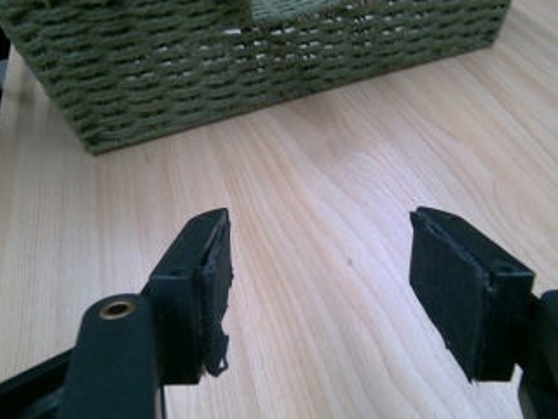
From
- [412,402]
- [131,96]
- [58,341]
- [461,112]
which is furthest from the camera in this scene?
[461,112]

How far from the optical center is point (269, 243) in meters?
0.247

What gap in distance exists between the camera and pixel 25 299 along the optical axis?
236 millimetres

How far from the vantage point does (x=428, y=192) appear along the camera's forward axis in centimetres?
26.1

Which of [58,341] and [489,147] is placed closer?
[58,341]

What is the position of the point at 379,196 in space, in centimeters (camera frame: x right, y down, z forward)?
(7.0, -0.9, 26.2)

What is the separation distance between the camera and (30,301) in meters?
0.235

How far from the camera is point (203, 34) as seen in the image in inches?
10.25

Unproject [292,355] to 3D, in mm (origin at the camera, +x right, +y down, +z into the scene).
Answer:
(7, 79, 205)

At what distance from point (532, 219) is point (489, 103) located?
11.5 centimetres

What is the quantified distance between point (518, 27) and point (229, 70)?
0.301 meters

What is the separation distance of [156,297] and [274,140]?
0.241m

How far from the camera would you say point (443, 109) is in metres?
0.309

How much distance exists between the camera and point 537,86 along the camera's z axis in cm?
31.8

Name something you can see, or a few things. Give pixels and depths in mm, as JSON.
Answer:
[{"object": "basket wall", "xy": [269, 72], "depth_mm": 298}]

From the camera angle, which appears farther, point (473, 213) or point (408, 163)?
point (408, 163)

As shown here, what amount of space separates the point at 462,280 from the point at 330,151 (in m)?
0.222

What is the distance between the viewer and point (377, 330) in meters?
0.210
